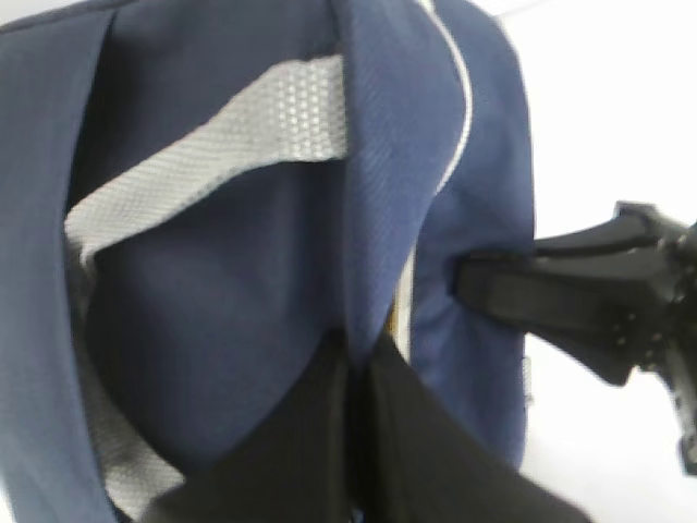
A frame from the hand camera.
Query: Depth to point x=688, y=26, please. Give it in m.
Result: 0.603 m.
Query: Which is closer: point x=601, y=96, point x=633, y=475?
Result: Point x=601, y=96.
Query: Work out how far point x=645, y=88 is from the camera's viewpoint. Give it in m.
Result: 0.646 m.
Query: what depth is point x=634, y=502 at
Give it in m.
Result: 0.790 m.
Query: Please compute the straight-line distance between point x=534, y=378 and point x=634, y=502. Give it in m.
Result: 0.227 m.
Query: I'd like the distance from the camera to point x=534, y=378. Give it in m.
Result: 0.803 m.
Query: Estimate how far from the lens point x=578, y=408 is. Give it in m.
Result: 0.785 m.
